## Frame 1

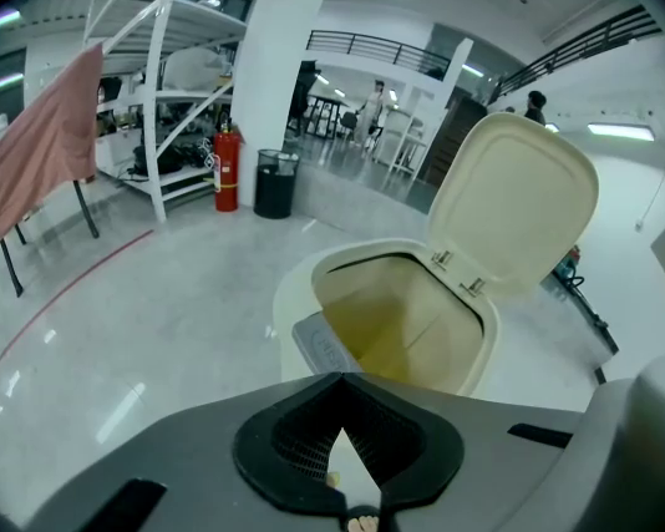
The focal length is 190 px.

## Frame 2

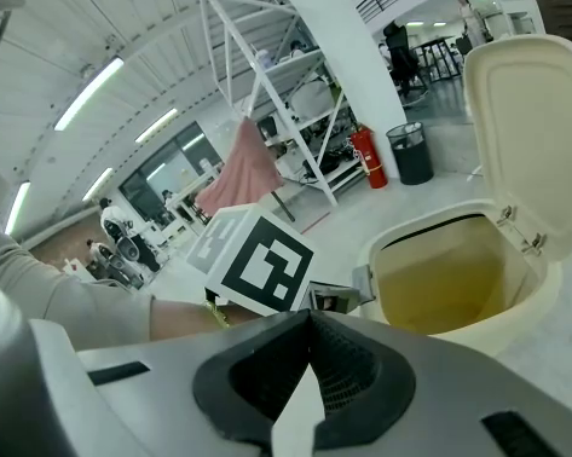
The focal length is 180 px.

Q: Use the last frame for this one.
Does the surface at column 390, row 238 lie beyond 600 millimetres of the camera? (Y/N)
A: N.
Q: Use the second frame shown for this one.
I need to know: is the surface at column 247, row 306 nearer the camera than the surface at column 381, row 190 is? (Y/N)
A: Y.
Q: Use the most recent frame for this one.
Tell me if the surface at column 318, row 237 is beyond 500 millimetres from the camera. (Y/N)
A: Y.
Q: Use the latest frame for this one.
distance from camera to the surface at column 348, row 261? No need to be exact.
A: Approximately 813 millimetres.
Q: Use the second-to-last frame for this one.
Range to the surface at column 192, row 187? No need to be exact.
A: Approximately 865 millimetres.
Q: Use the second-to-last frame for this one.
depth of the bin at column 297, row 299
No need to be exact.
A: Approximately 152 millimetres.
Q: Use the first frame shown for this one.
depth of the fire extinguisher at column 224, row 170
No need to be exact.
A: Approximately 817 millimetres.
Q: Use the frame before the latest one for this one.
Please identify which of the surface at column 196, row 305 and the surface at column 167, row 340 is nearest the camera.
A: The surface at column 167, row 340.
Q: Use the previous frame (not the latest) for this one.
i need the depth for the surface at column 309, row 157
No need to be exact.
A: Approximately 1206 millimetres.
